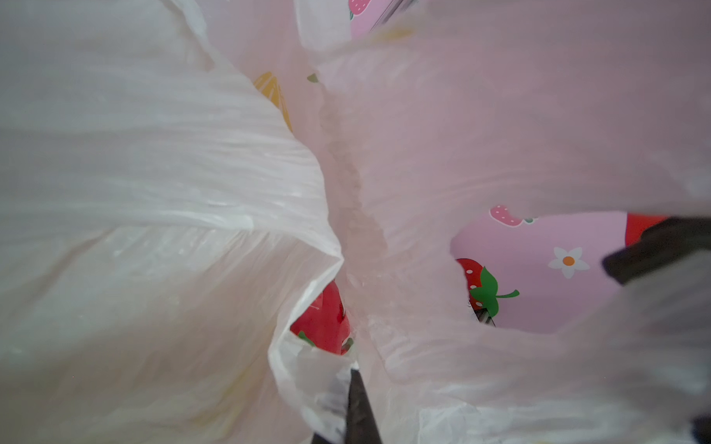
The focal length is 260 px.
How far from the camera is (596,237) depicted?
0.517 metres

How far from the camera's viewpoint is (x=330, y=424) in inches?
2.42

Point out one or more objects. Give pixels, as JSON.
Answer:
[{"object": "glossy red fruit", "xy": [323, 316]}]

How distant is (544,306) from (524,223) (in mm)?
180

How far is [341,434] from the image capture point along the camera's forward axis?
0.194ft

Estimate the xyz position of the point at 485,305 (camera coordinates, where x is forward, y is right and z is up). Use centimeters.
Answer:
(66.9, 32.9, -20.0)

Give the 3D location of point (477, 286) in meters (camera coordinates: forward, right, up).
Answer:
(0.673, 0.310, -0.157)

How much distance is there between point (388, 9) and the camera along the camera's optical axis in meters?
0.686

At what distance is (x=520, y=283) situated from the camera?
609mm

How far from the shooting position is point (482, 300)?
26.39 inches

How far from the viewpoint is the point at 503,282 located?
2.073 ft

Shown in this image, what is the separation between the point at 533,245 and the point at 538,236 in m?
0.021

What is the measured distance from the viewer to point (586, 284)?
536 millimetres
